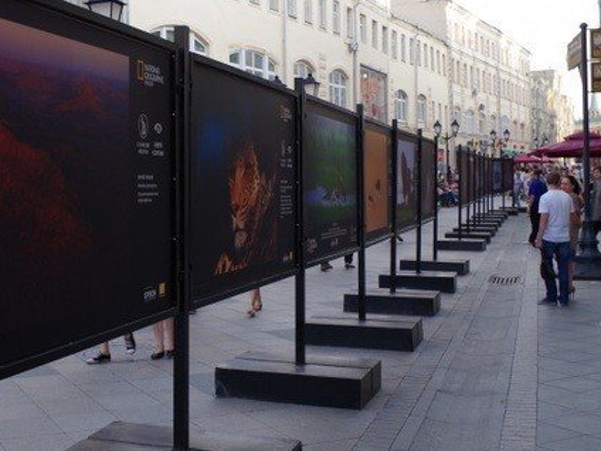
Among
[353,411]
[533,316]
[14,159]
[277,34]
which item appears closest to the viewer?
[14,159]

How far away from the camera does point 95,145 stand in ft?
11.8

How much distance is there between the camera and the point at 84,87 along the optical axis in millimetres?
3473

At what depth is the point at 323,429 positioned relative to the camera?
600 centimetres

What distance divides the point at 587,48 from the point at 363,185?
8.59m

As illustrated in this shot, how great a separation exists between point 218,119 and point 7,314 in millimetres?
2230

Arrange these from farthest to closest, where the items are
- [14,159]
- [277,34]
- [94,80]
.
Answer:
[277,34]
[94,80]
[14,159]

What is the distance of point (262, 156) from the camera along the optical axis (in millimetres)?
5773

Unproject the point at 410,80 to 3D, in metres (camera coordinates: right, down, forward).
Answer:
(7.55, -10.04, 63.13)

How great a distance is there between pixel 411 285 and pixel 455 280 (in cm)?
143

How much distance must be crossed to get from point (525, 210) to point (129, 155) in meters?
42.8

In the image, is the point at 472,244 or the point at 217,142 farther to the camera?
the point at 472,244

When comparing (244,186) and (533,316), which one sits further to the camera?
(533,316)

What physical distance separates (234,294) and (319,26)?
42206 mm

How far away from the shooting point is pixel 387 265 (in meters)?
17.7

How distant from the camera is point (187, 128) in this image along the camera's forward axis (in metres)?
4.45

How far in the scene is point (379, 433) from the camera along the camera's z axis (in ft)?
19.5

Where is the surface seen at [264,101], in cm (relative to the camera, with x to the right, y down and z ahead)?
(-23, -79, 574)

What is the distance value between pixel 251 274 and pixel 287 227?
812mm

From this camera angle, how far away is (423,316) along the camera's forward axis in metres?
10.8

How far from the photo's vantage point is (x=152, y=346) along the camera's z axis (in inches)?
354

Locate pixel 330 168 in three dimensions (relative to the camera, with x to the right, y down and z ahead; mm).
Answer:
(249, -476, 7536)

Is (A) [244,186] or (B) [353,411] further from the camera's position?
(B) [353,411]
